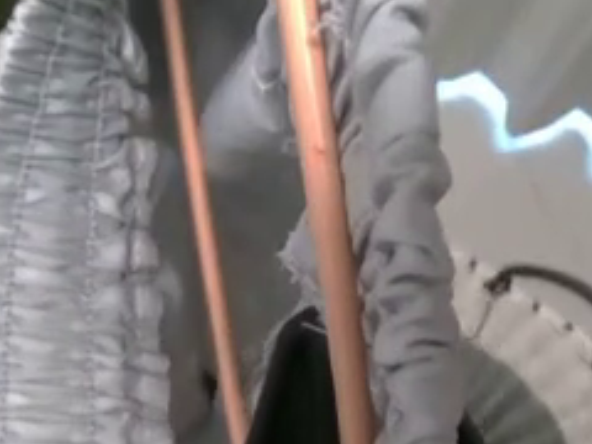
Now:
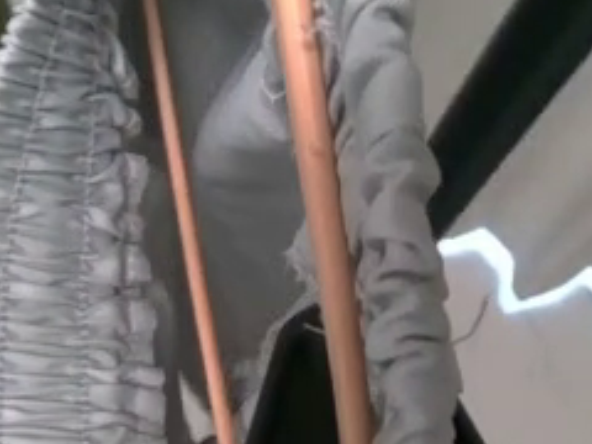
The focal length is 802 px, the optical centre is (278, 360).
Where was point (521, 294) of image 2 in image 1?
[513, 133]
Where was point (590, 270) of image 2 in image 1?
[577, 112]
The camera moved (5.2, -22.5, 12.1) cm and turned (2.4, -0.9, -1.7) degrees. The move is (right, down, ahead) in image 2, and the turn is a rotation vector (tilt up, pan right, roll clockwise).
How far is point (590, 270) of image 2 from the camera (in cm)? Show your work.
Same point in image 1: (577, 112)
Lens distortion: small
Without the rotation = (577, 112) rotated by (-2.4, 0.9, 1.7) degrees = (595, 156)
Disparity in y = 156 − 270 = -114 px
Pixels from centre = 156 − 360 = -204 px
Depth = (focal length × move down − pixels from centre × move ahead) / disparity = (802 × (-22.5) − (-204) × 12.1) / (-114) = (-18045 − (-2468.4)) / (-114) = -15576.6 / (-114) = 136.6 cm
